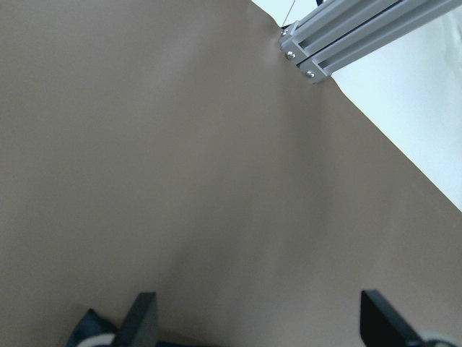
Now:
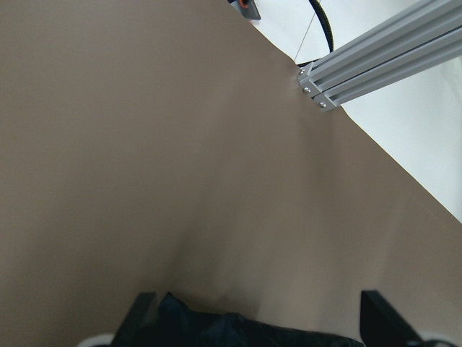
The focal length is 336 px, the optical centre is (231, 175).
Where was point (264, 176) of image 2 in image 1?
[235, 155]
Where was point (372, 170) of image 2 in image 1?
[369, 156]
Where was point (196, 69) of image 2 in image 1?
[148, 18]
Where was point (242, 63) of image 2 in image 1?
[209, 17]
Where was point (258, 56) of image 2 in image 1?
[231, 12]
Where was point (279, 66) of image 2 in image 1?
[256, 26]
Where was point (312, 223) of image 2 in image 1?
[296, 215]
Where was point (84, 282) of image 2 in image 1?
out of view
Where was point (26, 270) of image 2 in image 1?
out of view
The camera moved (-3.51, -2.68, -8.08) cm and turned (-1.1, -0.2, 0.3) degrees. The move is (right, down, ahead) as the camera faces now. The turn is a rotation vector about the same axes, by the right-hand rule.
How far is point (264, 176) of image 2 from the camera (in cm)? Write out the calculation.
In image 1: (235, 155)
Lens distortion: small
With the camera's turn undone = (235, 155) rotated by (1.1, 0.2, -0.3) degrees = (236, 148)
Shift in x = 236 - 264 = -28 px
Pixels from centre = 236 - 231 = 5 px
Depth = (focal length × move right - pixels from centre × move ahead) / shift = (336 × (-3.51) - 5 × (-8.08)) / (-28) = (-1179.36 - (-40.4)) / (-28) = -1138.96 / (-28) = 40.7 cm
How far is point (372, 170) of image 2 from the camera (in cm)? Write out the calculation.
In image 1: (369, 156)
Lens distortion: small
With the camera's turn undone = (369, 156) rotated by (1.1, 0.2, -0.3) degrees = (370, 149)
Shift in y = 149 - 170 = -21 px
Pixels from centre = 149 - 175 = -26 px
Depth = (focal length × move down - pixels from centre × move ahead) / shift = (336 × (-2.68) - (-26) × (-8.08)) / (-21) = (-900.48 - 210.08) / (-21) = -1110.56 / (-21) = 52.9 cm
